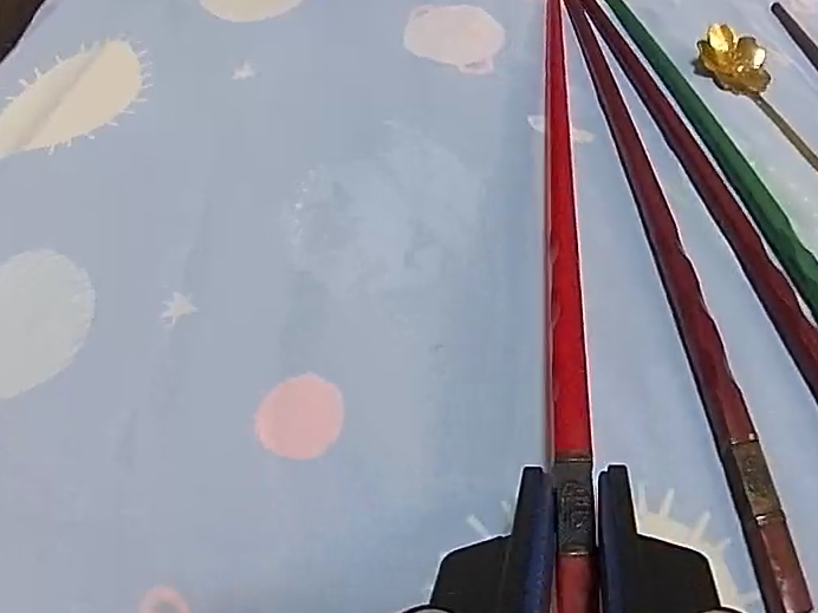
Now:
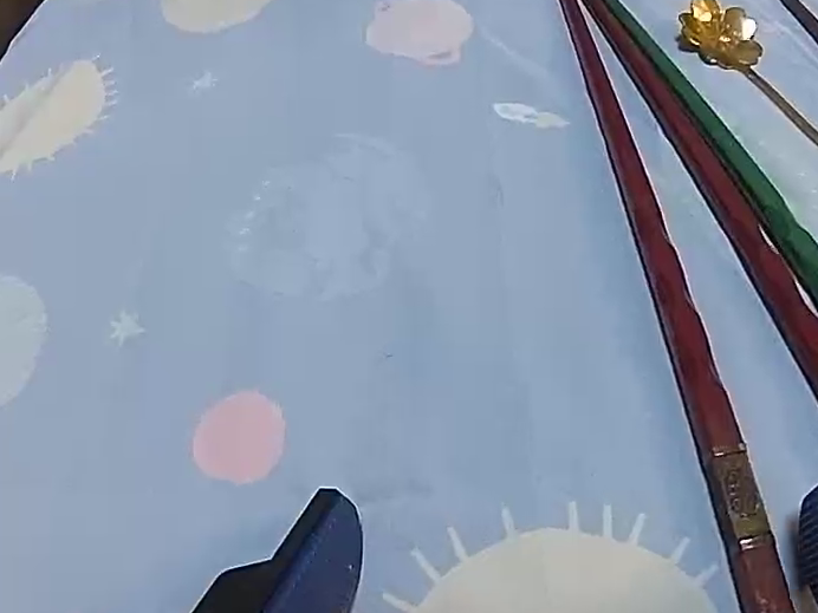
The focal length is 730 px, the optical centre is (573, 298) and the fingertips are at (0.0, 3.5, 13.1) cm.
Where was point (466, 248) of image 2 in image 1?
[505, 251]
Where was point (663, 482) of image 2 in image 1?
[687, 465]
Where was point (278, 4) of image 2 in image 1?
out of view
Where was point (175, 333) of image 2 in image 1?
[226, 317]
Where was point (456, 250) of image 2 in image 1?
[497, 253]
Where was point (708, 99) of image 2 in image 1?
[722, 123]
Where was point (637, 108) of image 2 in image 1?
[656, 129]
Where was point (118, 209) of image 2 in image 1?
[165, 192]
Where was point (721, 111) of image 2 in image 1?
[734, 136]
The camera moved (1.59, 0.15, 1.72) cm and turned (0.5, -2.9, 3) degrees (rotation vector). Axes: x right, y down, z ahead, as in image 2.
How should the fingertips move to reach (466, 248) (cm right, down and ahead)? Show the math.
Match in image 1: (505, 251)
Lens distortion: small
Corrected for the turn = (505, 251) rotated by (-0.5, 2.9, -3) degrees = (540, 260)
Disparity in x = 540 − 466 = 74 px
Pixels from centre = 540 − 573 = -33 px
Depth = (focal length × move right − pixels from centre × move ahead) ÷ disparity = (730 × 1.59 − (-33) × 1.72) ÷ 74 = (1160.7 − (-56.76)) ÷ 74 = 1217.46 ÷ 74 = 16.5 cm
Right of the camera = (x − centre x) × depth ÷ focal length = (466 − 573) × 16.5 ÷ 730 = -2.4 cm
Down from the camera = (y − centre y) × depth ÷ focal length = (248 − 298) × 16.5 ÷ 730 = -1.1 cm
Offset = (right, down, depth) − fingertips = (-2.4, -1.1, 16.5) − (0.0, 3.5, 13.1) = (-2.4, -4.6, 3.4) cm
Between the fingers? no
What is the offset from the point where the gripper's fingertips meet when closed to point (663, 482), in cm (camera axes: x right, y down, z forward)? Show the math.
Match in image 1: (687, 465)
Lens distortion: small
Corrected for the turn = (687, 465) rotated by (-0.5, 2.9, -3) degrees = (734, 466)
Disparity in x = 734 − 663 = 71 px
Pixels from centre = 734 − 573 = 161 px
Depth = (focal length × move right − pixels from centre × move ahead) ÷ disparity = (730 × 1.59 − 161 × 1.72) ÷ 71 = (1160.7 − 276.92) ÷ 71 = 883.78 ÷ 71 = 12.4 cm
Right of the camera = (x − centre x) × depth ÷ focal length = (663 − 573) × 12.4 ÷ 730 = 1.5 cm
Down from the camera = (y − centre y) × depth ÷ focal length = (482 − 298) × 12.4 ÷ 730 = 3.1 cm
Offset = (right, down, depth) − fingertips = (1.5, 3.1, 12.4) − (0.0, 3.5, 13.1) = (1.5, -0.4, -0.7) cm
Between the fingers? yes
